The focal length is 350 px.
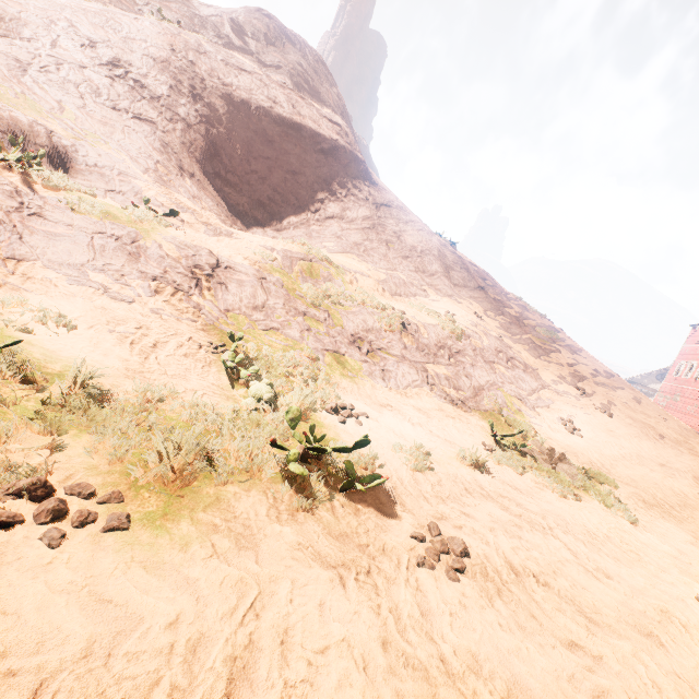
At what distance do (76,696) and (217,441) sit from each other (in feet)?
6.93

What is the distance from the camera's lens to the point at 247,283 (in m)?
7.35

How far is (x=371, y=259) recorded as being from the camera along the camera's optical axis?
1430cm

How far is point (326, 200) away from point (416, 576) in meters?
15.6

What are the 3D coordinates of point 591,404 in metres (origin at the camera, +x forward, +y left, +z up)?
(12.08, -8.36, -1.91)

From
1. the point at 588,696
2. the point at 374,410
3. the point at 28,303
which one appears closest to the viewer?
the point at 588,696

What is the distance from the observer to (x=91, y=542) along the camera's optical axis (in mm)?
2094

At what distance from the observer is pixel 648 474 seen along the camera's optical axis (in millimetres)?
8961

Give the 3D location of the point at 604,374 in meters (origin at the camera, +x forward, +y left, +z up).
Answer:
(15.12, -11.04, -1.06)

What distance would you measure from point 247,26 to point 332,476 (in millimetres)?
34679

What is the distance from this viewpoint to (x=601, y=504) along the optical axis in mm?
6414

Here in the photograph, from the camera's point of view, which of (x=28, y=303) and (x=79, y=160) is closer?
(x=28, y=303)

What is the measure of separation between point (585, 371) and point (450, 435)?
10.9m

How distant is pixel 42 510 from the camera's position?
2096 millimetres

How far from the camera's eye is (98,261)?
5.67 metres

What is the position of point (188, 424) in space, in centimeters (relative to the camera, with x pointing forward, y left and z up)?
(372, 172, -80)

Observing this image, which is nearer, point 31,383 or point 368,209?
point 31,383

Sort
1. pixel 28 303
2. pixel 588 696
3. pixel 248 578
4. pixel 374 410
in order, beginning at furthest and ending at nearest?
pixel 374 410
pixel 28 303
pixel 588 696
pixel 248 578

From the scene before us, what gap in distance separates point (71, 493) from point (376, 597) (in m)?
2.19

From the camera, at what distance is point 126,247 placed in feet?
20.2

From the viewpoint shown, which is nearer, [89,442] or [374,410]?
[89,442]

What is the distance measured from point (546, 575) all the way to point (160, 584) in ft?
11.8

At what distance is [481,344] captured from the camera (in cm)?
1155
